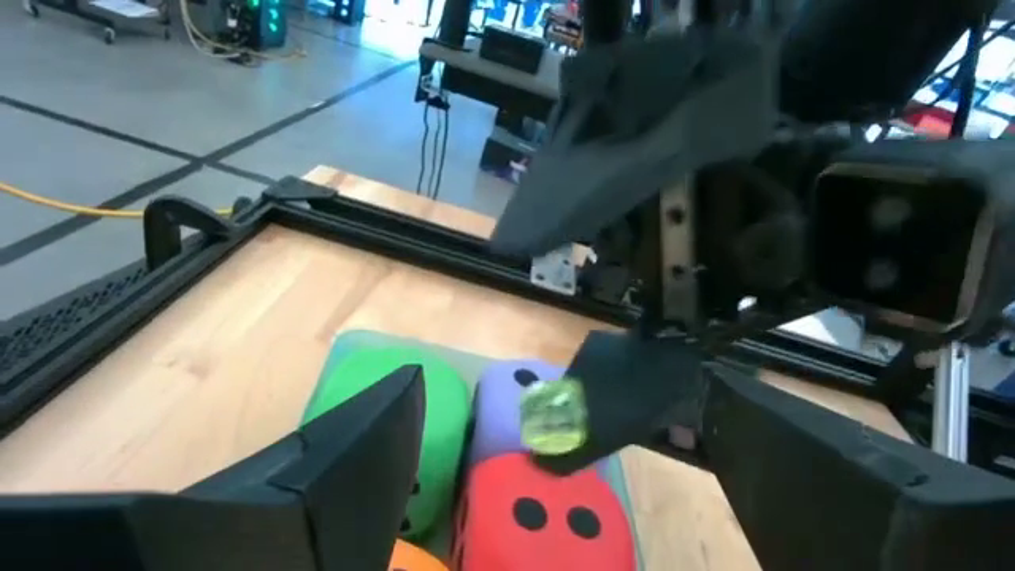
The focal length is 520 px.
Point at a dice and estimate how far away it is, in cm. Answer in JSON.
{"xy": [541, 522], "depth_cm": 23.9}
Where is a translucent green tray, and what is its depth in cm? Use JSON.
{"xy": [470, 364], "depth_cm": 34.0}
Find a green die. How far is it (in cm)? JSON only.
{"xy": [365, 365], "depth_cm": 29.4}
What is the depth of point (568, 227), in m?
0.107
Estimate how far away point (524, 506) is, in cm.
24.3
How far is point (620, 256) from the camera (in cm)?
18.6
